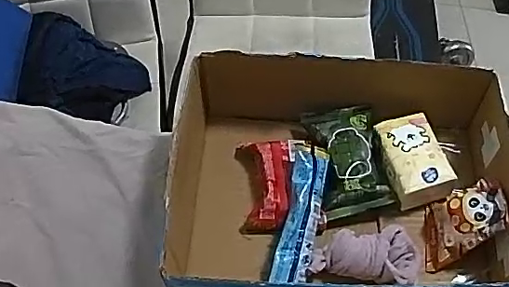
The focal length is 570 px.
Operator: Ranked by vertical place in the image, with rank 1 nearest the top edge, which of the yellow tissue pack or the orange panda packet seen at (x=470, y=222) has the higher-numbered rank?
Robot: the orange panda packet
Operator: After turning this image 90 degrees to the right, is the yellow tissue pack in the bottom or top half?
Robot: bottom
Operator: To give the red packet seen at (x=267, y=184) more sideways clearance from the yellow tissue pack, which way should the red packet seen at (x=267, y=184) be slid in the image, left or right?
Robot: left
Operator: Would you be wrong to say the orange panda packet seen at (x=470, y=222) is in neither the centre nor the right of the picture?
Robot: yes
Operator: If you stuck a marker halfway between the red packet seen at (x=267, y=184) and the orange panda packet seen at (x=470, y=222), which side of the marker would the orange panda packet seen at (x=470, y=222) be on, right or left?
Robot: right
